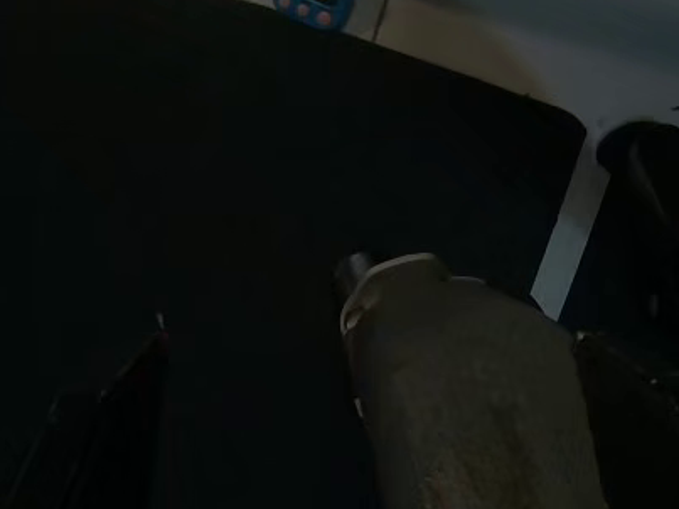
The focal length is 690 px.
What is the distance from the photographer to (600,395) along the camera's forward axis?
0.315 ft

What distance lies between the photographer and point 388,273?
0.24m

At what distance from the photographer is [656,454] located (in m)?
0.08

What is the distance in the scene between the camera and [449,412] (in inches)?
4.90

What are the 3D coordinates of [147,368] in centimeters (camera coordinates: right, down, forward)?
(-2.7, 1.6, 9.6)

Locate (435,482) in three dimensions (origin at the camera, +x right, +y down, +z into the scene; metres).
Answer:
(0.016, 0.038, 0.112)

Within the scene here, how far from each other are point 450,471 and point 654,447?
0.04 metres

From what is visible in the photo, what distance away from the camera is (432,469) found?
0.11 metres

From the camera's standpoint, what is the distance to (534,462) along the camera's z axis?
0.11m

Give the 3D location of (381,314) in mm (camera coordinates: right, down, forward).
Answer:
(12, 17, 199)

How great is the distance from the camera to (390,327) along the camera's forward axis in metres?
0.18

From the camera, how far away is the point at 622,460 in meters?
0.09

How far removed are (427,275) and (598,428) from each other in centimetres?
13.0

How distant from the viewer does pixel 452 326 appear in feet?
0.51
